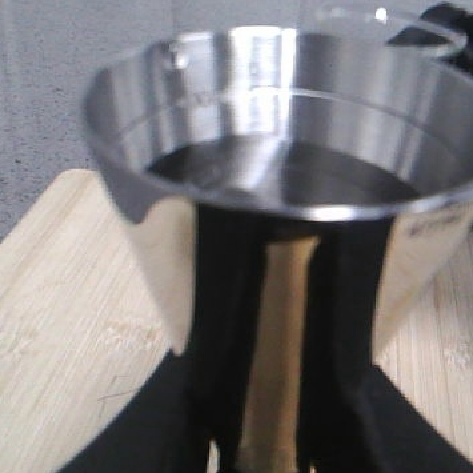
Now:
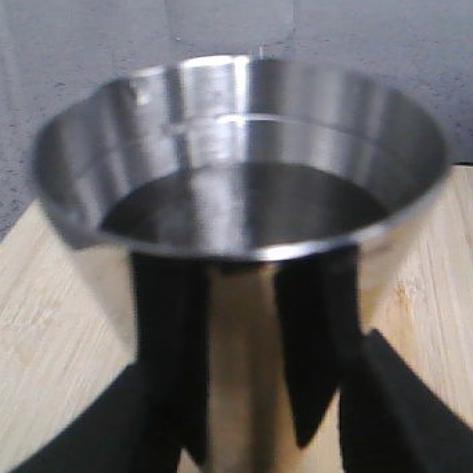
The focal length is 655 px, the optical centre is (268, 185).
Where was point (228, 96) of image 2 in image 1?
moved
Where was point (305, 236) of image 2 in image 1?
moved
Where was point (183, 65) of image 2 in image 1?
moved
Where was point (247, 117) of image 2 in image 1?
moved
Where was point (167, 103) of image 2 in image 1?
moved
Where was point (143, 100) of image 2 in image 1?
moved
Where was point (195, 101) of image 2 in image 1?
moved
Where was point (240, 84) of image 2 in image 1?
moved
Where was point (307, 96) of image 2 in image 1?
moved
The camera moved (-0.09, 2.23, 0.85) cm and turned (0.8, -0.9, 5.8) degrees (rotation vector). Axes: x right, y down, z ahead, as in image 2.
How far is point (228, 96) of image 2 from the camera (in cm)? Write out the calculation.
Same point in image 1: it moved, so can't triangulate
Estimated depth ≈ 9.4 cm
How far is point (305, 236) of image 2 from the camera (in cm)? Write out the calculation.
Same point in image 1: it moved, so can't triangulate
Estimated depth ≈ 8.7 cm
